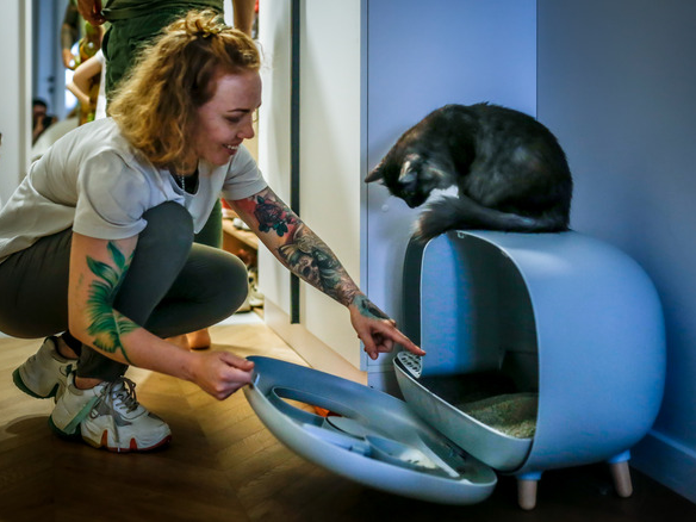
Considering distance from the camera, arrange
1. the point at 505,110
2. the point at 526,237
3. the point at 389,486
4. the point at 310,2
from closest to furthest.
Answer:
the point at 389,486, the point at 526,237, the point at 505,110, the point at 310,2

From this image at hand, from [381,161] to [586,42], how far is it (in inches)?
19.1

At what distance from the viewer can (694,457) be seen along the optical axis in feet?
3.78

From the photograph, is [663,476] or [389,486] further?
[663,476]

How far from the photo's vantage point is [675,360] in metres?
1.21

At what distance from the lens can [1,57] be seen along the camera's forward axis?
11.2ft

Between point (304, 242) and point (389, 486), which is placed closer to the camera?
point (389, 486)

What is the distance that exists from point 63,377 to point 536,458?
918 mm

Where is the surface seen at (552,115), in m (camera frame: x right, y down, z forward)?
(0.46, -0.33, 1.57)

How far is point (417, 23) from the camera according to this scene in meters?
1.51

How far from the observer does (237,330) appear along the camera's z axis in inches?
96.7

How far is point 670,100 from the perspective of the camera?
120cm

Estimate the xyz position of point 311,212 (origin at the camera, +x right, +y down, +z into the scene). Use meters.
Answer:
(-0.09, -0.13, 1.86)

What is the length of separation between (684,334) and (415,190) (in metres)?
0.55

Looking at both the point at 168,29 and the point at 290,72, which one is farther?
the point at 290,72

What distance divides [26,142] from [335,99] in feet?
8.19

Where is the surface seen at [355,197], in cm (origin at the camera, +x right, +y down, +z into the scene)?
(2, -14, 154)

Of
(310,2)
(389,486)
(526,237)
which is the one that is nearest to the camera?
(389,486)

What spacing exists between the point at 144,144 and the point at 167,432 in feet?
1.86

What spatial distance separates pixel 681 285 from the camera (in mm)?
1184

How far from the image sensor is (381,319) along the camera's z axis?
1.20 m

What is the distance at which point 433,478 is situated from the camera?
95 centimetres

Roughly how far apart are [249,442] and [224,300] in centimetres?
30
